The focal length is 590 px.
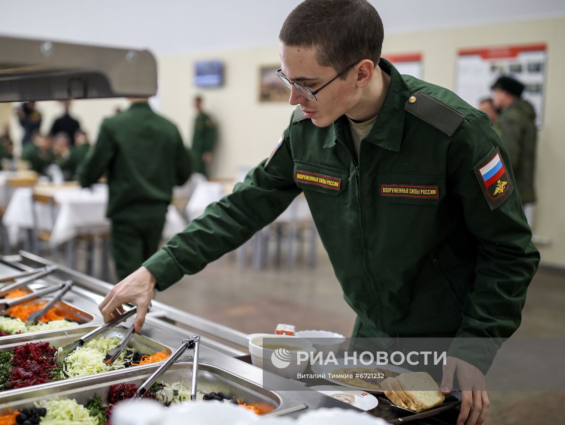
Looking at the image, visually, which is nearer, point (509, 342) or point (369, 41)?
point (369, 41)

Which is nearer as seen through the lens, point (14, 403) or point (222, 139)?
point (14, 403)

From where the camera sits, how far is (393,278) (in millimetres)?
1408

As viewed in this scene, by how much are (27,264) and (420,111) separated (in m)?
1.70

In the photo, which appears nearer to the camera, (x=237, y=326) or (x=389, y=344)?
(x=389, y=344)

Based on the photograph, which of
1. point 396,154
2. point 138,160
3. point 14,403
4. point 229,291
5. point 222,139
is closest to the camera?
point 14,403

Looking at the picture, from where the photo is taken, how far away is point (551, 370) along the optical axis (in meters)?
3.60

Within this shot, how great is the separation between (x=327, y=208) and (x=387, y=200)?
177 millimetres

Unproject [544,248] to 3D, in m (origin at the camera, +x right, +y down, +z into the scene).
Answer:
(2.94, 0.40, 6.68)

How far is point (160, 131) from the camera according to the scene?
399cm

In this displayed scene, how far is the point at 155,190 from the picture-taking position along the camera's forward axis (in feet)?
13.1

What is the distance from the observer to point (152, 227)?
4053 mm

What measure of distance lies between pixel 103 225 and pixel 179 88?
6554mm

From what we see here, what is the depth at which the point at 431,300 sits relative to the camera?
4.70ft

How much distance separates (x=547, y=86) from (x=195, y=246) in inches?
240

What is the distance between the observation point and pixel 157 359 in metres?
1.29

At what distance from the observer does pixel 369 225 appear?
140 centimetres

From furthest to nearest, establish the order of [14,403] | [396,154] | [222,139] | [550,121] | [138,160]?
[222,139]
[550,121]
[138,160]
[396,154]
[14,403]

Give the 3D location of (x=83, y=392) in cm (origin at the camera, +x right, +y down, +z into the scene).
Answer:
(-38, 34, 112)

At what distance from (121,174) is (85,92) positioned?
2669mm

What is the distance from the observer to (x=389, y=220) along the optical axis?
4.50ft

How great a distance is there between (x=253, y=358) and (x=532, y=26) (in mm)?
6522

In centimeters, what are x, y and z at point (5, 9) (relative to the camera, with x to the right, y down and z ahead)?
(-478, -350, 1015)
